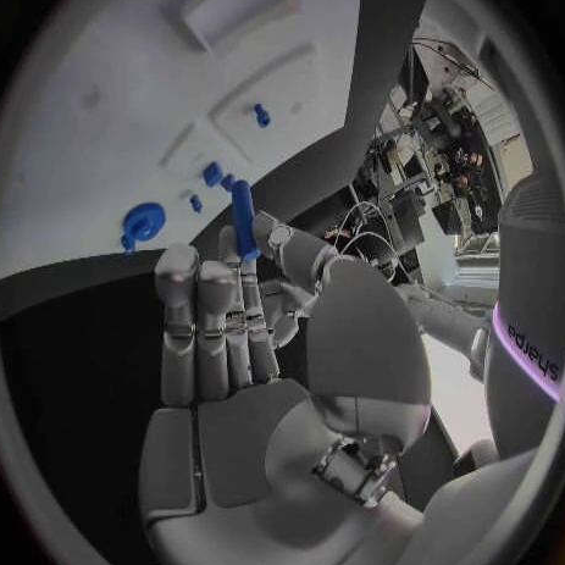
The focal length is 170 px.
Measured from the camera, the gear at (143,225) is 0.167m away.
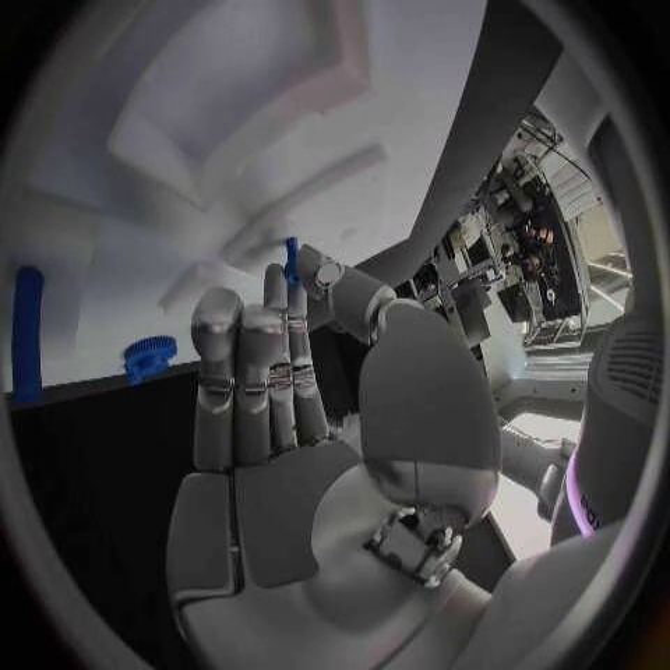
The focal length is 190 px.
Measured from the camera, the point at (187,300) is 0.126m away.
